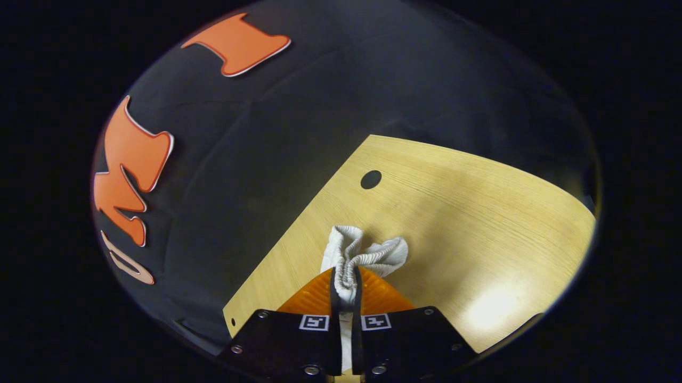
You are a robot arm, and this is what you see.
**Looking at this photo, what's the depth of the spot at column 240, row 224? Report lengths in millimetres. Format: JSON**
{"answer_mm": 517}

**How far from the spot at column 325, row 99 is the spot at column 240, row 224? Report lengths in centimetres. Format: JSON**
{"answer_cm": 53.1}

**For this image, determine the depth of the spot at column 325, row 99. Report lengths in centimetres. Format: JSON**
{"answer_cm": 45.1}

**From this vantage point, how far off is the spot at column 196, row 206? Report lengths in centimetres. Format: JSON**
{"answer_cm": 40.7}

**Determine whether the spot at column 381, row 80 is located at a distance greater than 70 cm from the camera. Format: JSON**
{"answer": false}

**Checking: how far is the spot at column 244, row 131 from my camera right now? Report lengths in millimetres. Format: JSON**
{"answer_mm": 382}

